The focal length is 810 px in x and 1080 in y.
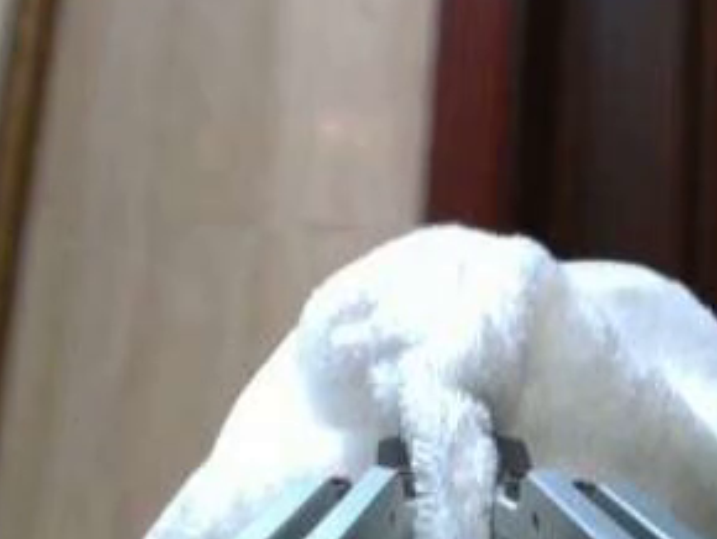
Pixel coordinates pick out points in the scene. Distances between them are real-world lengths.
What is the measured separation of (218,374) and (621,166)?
391 millimetres

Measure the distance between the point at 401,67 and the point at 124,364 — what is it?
34.3cm

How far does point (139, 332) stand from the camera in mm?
796

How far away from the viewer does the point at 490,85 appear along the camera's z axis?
0.649 m

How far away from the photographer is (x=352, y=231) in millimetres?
712

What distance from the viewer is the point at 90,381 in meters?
0.811

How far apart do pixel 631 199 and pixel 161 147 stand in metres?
0.461

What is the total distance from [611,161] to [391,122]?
200 millimetres

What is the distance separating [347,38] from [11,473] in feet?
1.406

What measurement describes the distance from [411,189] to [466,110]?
75mm

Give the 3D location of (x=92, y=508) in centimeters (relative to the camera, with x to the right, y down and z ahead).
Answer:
(-24.8, 16.6, 78.4)

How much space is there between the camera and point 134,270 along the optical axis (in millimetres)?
812

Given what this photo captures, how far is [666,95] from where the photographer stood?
2.272 ft

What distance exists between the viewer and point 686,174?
67.6 centimetres

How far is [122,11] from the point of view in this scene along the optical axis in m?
0.871

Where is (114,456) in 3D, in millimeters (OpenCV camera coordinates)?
(-228, 130, 783)

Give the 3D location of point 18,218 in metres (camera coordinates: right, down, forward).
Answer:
(-0.303, -0.036, 0.738)

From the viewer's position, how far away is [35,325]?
2.580 ft
